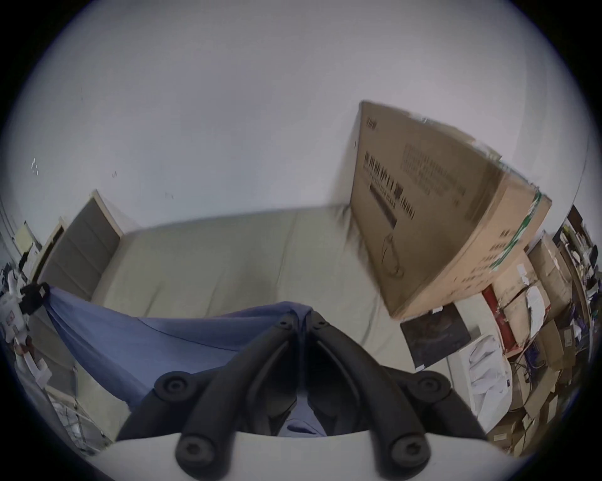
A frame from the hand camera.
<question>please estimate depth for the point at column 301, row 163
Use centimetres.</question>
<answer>71.7 centimetres</answer>
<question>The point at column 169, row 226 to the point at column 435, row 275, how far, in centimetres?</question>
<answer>114.5 centimetres</answer>
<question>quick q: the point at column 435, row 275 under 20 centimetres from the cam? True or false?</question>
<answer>false</answer>
